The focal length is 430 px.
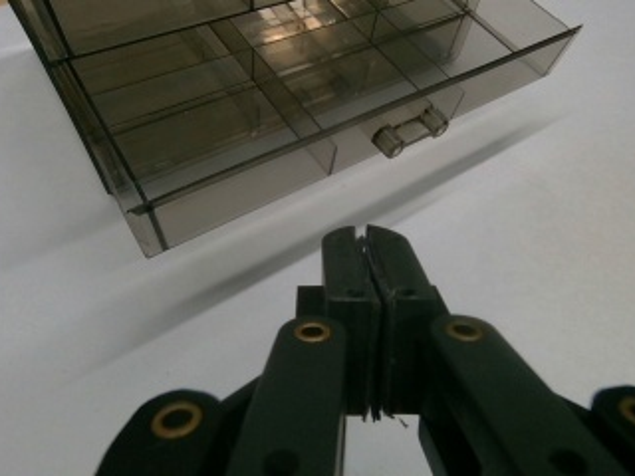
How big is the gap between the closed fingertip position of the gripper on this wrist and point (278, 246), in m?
0.092

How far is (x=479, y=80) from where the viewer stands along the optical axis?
0.189 m

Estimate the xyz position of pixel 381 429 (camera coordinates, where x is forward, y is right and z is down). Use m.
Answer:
(0.162, 0.024, 0.072)

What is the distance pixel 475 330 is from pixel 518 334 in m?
0.135

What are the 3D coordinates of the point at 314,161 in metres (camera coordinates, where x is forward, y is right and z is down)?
(0.164, -0.001, -0.029)

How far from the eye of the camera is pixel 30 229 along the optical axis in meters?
0.193

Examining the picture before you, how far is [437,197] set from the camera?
0.227m

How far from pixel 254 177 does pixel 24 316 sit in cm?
11.2

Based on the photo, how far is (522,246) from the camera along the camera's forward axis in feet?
0.704

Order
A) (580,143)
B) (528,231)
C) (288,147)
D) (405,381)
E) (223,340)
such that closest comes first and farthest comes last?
(405,381) → (288,147) → (223,340) → (528,231) → (580,143)

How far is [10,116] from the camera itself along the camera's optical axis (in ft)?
0.745

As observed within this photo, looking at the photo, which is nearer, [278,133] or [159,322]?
[159,322]

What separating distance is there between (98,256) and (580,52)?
0.348 metres

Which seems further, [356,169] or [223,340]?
[356,169]

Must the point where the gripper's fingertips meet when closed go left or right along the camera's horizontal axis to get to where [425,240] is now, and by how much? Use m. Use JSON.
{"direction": "right", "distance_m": 0.044}

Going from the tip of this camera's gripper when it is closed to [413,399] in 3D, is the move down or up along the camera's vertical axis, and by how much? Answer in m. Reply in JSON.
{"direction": "down", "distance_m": 0.022}

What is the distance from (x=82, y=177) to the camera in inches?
8.28

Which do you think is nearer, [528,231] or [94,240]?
[94,240]

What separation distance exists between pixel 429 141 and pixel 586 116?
0.371 feet

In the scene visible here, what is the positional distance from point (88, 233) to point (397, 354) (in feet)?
0.553

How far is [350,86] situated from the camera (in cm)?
24.7

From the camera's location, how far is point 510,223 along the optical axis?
0.729 ft

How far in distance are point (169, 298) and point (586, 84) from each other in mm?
302

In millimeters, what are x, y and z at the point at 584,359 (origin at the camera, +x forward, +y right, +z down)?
(185, 115, 53)

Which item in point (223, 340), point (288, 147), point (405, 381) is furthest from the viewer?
point (223, 340)

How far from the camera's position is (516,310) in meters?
0.195

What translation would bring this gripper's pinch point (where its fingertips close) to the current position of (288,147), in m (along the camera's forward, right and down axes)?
(0.035, -0.019, -0.039)
